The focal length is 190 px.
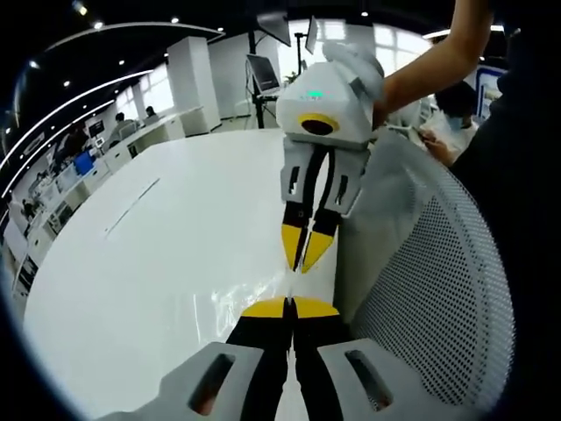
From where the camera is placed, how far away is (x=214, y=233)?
32.0cm

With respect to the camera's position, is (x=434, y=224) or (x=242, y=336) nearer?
(x=242, y=336)

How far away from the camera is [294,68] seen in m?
3.491

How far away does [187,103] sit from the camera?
140.09 inches

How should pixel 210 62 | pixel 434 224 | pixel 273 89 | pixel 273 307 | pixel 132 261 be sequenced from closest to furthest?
pixel 273 307, pixel 434 224, pixel 132 261, pixel 273 89, pixel 210 62

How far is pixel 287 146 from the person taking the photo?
0.564 ft

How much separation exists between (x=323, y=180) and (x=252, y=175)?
0.178 metres

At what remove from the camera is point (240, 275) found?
0.252m

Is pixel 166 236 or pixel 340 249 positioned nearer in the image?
pixel 340 249

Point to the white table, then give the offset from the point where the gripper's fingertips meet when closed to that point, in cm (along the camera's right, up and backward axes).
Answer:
[158, 263], offset (-22.9, -4.5, -14.6)

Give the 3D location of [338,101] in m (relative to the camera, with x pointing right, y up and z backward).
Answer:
(0.032, 0.065, -0.094)

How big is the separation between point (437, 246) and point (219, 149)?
2.338 feet

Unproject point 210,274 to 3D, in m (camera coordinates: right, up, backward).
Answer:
(-0.114, -0.097, -0.254)

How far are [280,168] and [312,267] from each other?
0.300 meters

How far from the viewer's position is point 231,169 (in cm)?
50.7

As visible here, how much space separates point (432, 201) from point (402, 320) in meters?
0.134

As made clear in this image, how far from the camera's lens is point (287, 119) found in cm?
12.4

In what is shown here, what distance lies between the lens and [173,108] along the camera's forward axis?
146.60 inches
